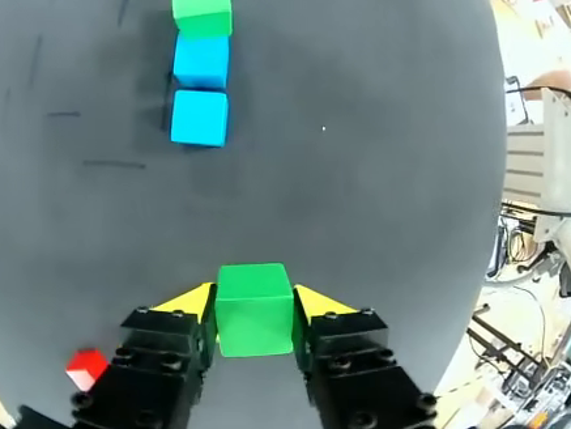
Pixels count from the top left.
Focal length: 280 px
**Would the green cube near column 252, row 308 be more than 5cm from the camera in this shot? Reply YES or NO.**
YES

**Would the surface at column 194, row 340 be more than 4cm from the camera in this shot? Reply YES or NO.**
YES

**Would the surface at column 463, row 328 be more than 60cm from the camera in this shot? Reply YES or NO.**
NO

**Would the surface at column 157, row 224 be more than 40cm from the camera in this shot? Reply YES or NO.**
NO

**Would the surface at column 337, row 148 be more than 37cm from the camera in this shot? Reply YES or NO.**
NO

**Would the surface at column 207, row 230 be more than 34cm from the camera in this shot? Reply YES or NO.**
NO

